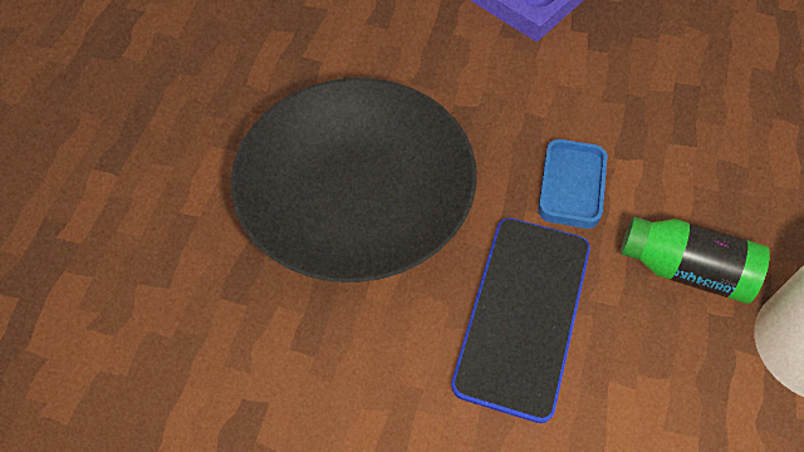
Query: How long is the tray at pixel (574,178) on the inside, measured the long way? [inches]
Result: 2.7 inches
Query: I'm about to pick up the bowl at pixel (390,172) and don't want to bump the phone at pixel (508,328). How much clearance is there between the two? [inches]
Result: 1.4 inches
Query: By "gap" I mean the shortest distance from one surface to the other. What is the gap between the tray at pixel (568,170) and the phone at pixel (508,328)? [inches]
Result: 0.4 inches
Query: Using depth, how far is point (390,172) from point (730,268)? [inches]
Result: 10.5 inches
